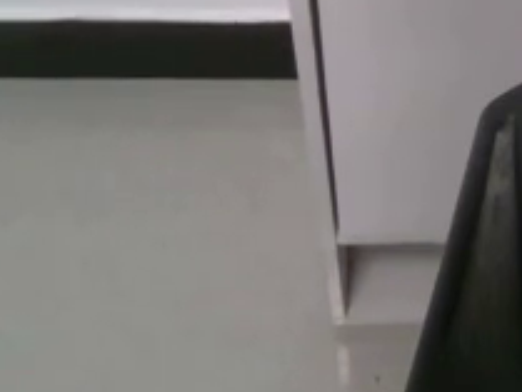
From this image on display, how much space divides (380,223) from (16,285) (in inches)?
13.83

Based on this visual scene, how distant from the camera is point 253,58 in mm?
814

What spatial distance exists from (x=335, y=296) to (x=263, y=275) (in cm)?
10.5

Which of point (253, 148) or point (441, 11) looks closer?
point (441, 11)

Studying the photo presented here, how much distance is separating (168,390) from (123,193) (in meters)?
0.19

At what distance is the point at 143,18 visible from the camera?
79.8 centimetres

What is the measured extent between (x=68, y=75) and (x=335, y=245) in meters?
0.40

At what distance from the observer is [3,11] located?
81.3 centimetres

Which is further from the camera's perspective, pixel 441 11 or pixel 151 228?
pixel 151 228

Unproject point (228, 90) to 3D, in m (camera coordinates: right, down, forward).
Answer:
(-0.028, -0.104, 0.833)

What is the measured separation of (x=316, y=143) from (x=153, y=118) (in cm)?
37.5

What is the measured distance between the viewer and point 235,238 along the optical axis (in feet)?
2.48

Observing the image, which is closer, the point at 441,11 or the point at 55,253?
the point at 441,11

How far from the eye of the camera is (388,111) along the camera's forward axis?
0.46m

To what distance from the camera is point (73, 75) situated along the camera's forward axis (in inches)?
33.66

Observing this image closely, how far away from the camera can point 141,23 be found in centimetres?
79.7

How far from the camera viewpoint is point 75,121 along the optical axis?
83.8 cm

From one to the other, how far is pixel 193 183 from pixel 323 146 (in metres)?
0.32

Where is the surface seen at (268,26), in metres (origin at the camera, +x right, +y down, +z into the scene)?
(0.009, -0.160, 0.782)

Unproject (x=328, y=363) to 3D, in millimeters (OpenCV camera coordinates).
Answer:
(58, 138, 692)

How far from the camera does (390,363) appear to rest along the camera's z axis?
0.68 m
